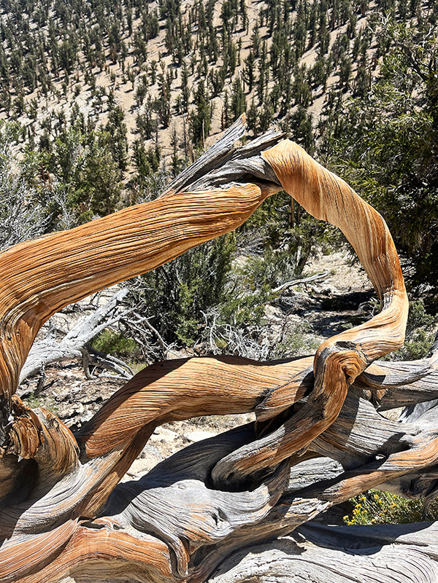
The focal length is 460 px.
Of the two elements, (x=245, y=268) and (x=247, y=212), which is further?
(x=245, y=268)

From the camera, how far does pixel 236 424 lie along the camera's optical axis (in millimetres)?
4895

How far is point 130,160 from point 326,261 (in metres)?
19.4

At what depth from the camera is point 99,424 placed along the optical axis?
2.02 metres

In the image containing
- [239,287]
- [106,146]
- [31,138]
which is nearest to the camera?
[239,287]

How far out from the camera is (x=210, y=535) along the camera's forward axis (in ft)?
7.14

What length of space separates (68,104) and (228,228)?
4363 centimetres

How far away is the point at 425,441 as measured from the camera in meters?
2.64

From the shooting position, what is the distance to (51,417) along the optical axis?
1816 millimetres

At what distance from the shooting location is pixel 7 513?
1864 millimetres

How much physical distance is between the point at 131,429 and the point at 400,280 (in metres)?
1.59

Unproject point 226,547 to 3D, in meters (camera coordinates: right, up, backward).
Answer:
(0.04, -1.39, -2.49)

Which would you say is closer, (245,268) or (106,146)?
(245,268)

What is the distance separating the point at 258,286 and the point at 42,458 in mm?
7216

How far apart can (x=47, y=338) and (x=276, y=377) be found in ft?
7.43

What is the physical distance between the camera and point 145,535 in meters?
2.16

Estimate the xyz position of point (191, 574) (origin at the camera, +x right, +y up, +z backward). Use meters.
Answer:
(-0.14, -1.45, -2.36)

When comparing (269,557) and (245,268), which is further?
(245,268)

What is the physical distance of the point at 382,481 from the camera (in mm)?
2570

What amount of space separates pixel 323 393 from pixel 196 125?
99.8 ft

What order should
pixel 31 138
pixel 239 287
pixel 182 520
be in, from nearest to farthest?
pixel 182 520 < pixel 239 287 < pixel 31 138

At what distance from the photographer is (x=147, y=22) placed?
165 feet

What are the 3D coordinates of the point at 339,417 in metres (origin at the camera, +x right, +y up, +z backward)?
(0.64, -0.67, -2.44)
